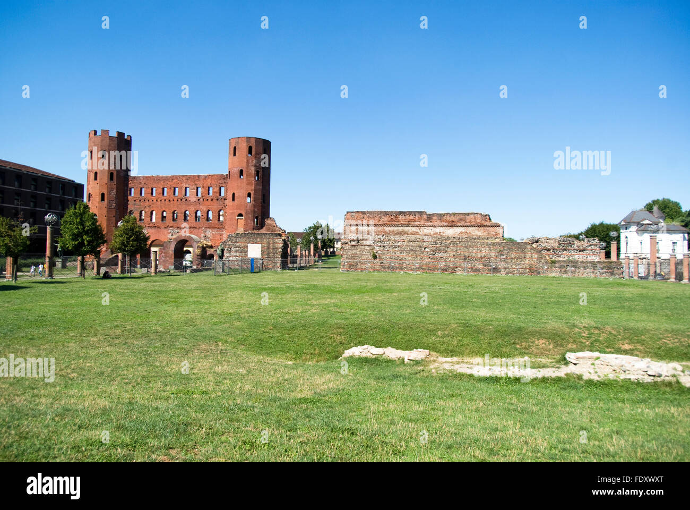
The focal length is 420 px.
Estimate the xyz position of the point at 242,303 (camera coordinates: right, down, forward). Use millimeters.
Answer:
(-4568, 2148, 18750)

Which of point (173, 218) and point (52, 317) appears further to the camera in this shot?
point (173, 218)

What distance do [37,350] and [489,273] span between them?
35.6 m

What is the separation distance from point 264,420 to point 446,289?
734 inches

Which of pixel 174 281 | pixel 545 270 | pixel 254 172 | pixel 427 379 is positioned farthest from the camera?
pixel 254 172

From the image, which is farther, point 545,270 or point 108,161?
point 108,161

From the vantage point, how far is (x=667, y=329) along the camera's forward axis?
13477 mm

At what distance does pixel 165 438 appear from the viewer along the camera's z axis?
5.45 m

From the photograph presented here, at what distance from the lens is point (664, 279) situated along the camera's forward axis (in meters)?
37.8

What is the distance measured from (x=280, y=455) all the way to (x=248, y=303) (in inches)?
549

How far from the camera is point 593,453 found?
17.9ft

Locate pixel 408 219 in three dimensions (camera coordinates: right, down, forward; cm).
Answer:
(746, -422, 4934)

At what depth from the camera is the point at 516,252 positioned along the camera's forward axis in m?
39.3

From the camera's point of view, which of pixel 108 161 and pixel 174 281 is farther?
pixel 108 161

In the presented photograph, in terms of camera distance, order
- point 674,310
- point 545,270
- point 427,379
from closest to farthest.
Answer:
point 427,379 < point 674,310 < point 545,270

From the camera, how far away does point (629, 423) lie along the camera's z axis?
669cm

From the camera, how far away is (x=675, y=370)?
30.6 feet

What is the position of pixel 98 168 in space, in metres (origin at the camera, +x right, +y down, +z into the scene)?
(-33.60, -11.83, 57.16)

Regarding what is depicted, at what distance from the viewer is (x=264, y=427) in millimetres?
6016

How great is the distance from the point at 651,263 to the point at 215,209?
53.3 metres

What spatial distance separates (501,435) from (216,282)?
76.9 ft

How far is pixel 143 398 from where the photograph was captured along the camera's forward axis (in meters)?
7.11

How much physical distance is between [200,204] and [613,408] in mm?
61533
